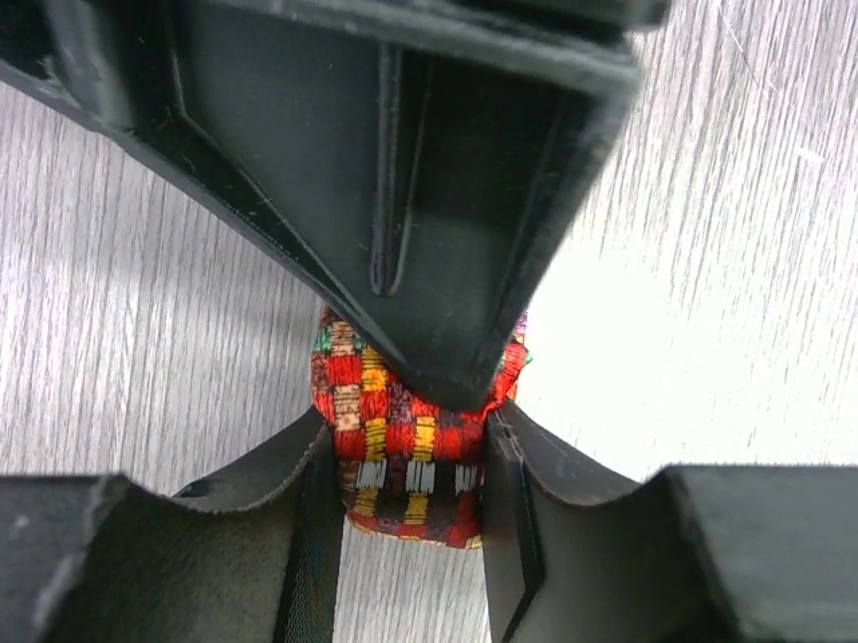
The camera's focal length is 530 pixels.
The straight-line distance between the gripper tips and the woven strap @ (409, 454) is 4 cm.
